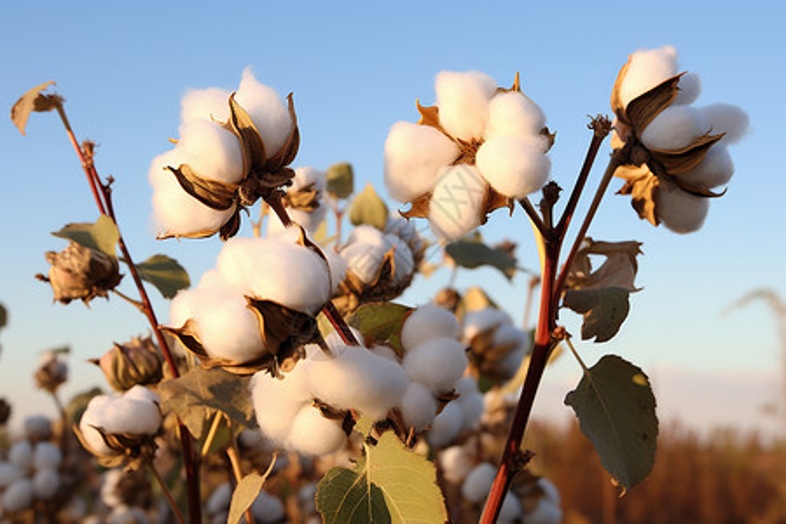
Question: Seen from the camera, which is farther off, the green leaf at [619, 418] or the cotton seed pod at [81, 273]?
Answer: The cotton seed pod.

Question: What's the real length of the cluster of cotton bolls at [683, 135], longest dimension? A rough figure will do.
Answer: 8 cm.

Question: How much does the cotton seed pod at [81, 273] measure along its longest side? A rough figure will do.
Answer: 5 cm.

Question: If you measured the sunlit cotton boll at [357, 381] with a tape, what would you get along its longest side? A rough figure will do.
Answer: 4 cm.

